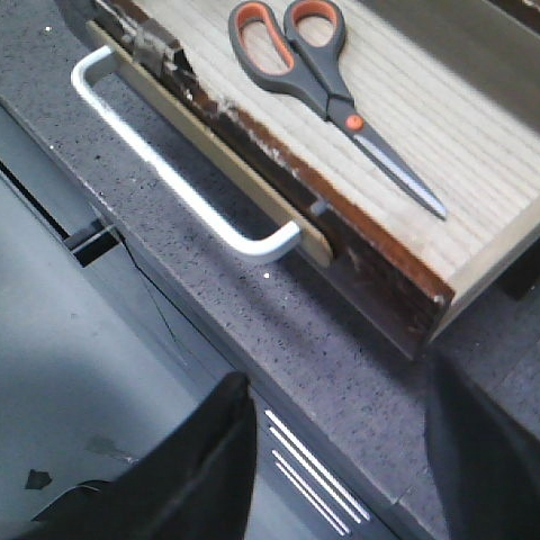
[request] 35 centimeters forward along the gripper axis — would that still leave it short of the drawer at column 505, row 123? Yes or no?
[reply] no
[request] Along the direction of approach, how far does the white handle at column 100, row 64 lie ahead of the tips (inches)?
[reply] 9.3 inches
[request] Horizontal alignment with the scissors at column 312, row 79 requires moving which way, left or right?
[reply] left
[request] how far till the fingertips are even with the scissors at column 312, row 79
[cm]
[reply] 26.2 centimeters
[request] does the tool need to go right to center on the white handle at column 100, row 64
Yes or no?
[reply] no
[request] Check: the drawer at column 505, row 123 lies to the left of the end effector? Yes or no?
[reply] no
